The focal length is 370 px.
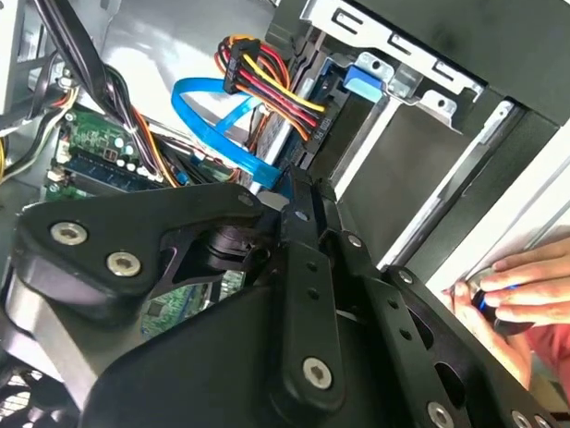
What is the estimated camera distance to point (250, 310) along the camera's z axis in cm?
8.2

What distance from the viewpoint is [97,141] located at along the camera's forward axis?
1.022ft

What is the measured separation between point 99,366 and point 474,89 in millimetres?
165

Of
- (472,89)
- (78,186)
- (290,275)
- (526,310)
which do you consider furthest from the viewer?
(526,310)

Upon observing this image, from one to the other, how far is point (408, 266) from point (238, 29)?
225mm

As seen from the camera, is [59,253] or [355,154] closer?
[59,253]

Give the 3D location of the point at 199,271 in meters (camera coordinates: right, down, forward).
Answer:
(-0.026, 0.017, 0.109)

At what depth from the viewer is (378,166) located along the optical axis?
29.7 cm

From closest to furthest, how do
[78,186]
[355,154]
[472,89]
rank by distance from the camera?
[472,89] < [355,154] < [78,186]

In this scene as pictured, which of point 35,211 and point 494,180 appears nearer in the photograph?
point 35,211

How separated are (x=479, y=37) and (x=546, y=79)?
3.5 cm

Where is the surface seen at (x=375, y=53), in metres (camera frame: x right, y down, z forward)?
(0.038, -0.068, 0.155)

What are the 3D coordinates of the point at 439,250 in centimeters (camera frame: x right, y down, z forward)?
(7.9, 1.8, 18.7)

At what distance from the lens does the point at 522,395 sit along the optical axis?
0.294 ft

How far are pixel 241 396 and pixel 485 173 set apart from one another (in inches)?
5.99

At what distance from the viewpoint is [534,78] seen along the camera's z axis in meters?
0.147

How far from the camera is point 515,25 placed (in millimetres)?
138

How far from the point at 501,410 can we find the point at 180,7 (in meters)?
0.312

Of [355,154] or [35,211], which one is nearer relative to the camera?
[35,211]

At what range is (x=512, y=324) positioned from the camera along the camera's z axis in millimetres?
399

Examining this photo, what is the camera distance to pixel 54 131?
309 millimetres

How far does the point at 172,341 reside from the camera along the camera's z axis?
0.066m

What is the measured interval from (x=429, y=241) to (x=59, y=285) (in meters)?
0.164
